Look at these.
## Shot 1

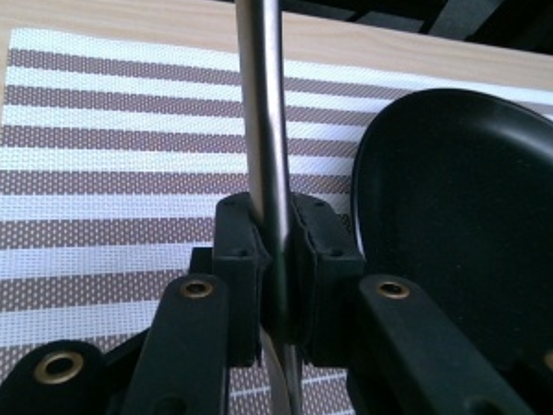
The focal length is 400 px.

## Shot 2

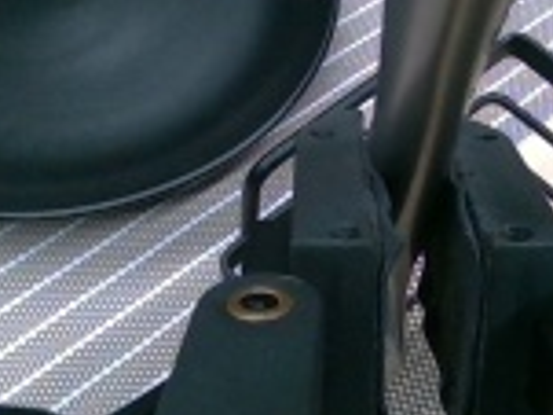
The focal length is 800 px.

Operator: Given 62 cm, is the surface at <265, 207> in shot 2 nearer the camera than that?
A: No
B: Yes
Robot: B
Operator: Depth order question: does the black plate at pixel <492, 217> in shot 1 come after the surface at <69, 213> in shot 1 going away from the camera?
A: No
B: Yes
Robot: B
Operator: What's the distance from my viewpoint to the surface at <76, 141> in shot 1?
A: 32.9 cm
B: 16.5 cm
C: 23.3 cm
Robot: B
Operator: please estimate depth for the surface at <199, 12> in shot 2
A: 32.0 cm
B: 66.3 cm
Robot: A
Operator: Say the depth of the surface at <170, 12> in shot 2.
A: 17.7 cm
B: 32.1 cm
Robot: B
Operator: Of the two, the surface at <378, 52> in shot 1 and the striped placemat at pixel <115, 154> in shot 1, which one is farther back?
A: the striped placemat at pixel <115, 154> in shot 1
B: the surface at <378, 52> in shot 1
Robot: B
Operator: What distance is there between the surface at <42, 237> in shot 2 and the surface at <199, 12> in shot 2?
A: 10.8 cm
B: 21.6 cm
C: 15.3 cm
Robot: A
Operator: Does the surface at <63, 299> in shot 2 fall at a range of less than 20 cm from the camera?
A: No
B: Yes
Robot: A
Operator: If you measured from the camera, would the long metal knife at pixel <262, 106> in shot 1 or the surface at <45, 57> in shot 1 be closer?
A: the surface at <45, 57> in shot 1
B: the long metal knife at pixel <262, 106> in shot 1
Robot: B
